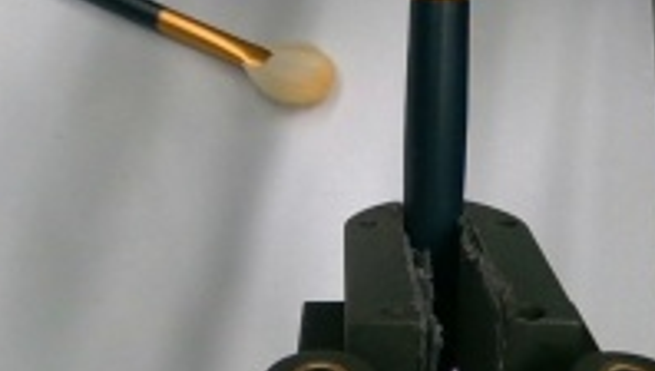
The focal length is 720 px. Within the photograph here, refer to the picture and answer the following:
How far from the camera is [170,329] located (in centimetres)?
18.2

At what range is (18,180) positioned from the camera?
0.20m

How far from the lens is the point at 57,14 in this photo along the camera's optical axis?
225 mm

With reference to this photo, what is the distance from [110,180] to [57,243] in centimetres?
2.2

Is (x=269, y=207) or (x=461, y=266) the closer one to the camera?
(x=461, y=266)

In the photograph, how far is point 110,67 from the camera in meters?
0.22

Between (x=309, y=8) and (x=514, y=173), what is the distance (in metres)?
0.08

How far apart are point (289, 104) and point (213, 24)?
0.124ft

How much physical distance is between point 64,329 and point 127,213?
34 millimetres

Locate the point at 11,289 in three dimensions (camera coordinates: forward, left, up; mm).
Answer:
(185, 80, -27)

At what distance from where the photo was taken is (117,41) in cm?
22.1

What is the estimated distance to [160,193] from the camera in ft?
0.65

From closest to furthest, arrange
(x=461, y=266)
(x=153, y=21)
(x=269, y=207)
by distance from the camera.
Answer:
(x=461, y=266) < (x=269, y=207) < (x=153, y=21)

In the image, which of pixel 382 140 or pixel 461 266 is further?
pixel 382 140

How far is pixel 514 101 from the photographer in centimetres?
21.8

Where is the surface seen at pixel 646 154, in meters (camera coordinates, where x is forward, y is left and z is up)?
(0.212, -0.096, 0.009)

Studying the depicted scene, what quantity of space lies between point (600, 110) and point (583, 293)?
6.1 centimetres

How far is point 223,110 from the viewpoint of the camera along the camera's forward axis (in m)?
0.21

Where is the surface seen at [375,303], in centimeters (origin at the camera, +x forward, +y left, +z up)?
(8.1, -0.6, -1.3)

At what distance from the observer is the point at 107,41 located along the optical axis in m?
0.22

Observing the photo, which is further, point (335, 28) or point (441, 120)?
point (335, 28)

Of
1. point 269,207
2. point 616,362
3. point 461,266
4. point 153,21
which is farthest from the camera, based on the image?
point 153,21

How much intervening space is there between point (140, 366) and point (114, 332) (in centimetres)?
1.1
